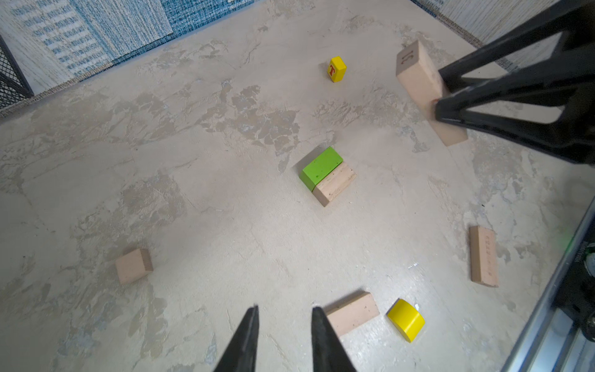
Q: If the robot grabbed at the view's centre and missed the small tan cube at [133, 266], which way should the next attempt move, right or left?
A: Left
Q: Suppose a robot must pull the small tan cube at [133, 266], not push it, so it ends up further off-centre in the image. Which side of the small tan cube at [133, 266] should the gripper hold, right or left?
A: Left
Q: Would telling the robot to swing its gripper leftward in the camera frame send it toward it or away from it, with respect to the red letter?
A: Away from it
